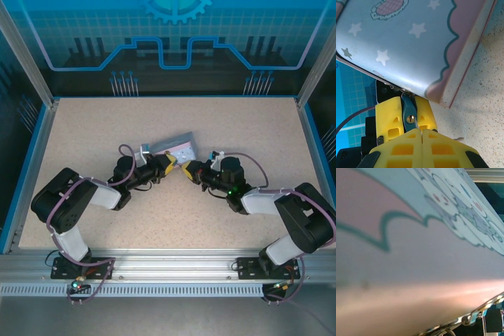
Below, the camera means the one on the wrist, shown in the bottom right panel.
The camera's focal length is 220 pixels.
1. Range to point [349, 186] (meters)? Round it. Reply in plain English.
From the lens, point [349, 186] is about 0.04 m away.
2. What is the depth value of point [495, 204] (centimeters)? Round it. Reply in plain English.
Along the camera's viewing axis, point [495, 204] is 73 cm out.
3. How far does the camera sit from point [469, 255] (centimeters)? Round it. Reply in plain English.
In this image, the depth of point [469, 255] is roughly 7 cm.
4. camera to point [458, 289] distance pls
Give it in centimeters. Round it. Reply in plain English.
From the viewpoint of this photo, point [458, 289] is 6 cm away.
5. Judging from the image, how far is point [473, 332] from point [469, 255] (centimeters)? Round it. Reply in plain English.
Going straight from point [473, 332] to point [469, 255] covers 15 cm.
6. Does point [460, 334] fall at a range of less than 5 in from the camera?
Nope.
